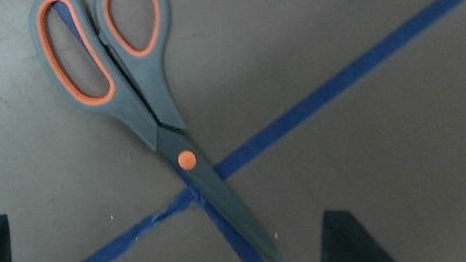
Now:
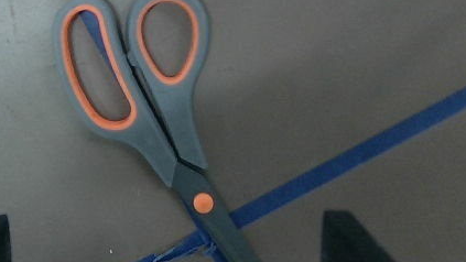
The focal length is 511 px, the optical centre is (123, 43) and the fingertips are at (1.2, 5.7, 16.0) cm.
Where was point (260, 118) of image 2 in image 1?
[227, 76]
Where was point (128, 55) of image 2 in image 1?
[99, 36]
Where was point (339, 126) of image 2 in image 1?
[300, 73]
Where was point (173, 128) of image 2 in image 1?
[149, 96]
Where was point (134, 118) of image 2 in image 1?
[114, 91]
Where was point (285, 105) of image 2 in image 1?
[248, 61]
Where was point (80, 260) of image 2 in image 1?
[86, 229]
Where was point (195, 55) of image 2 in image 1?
[159, 27]
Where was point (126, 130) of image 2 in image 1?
[107, 104]
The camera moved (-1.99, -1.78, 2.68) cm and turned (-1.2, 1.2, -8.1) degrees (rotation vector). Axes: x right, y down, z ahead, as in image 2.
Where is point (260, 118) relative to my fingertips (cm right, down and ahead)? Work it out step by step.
Same point in image 1: (227, 76)
Lens distortion: small
Without the rotation = (227, 76) rotated by (1.2, -1.2, 8.1) degrees = (211, 79)
Parallax in x = 211 - 260 = -49 px
Pixels from centre = 211 - 123 = 88 px
Depth = (focal length * move right - pixels from centre * move ahead) / parallax = (511 * (-1.99) - 88 * 2.68) / (-49) = (-1016.89 - 235.84) / (-49) = -1252.73 / (-49) = 25.6 cm
Right of the camera = (x - centre x) * depth / focal length = (260 - 123) * 25.6 / 511 = 6.9 cm
Down from the camera = (y - centre y) * depth / focal length = (118 - 43) * 25.6 / 511 = 3.8 cm
From the fingertips = (right, down, depth) - fingertips = (6.9, 3.8, 25.6) - (1.2, 5.7, 16.0) = (5.7, -1.9, 9.6) cm
Between the fingers? no
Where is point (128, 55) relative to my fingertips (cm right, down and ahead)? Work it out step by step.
Same point in image 1: (99, 36)
Lens distortion: small
Without the rotation = (99, 36) rotated by (1.2, -1.2, 8.1) degrees = (90, 21)
Parallax in x = 90 - 128 = -38 px
Pixels from centre = 90 - 123 = -33 px
Depth = (focal length * move right - pixels from centre * move ahead) / parallax = (511 * (-1.99) - (-33) * 2.68) / (-38) = (-1016.89 - (-88.44)) / (-38) = -928.45 / (-38) = 24.4 cm
Right of the camera = (x - centre x) * depth / focal length = (128 - 123) * 24.4 / 511 = 0.2 cm
Down from the camera = (y - centre y) * depth / focal length = (55 - 43) * 24.4 / 511 = 0.6 cm
From the fingertips = (right, down, depth) - fingertips = (0.2, 0.6, 24.4) - (1.2, 5.7, 16.0) = (-1.0, -5.1, 8.4) cm
Between the fingers? no
